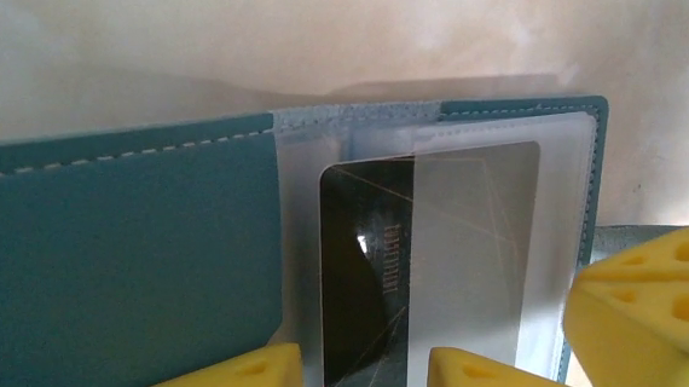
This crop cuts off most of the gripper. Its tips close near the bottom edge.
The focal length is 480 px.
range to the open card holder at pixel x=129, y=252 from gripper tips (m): 0.051
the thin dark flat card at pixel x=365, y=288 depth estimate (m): 0.091
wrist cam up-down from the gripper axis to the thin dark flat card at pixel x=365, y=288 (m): 0.016 up
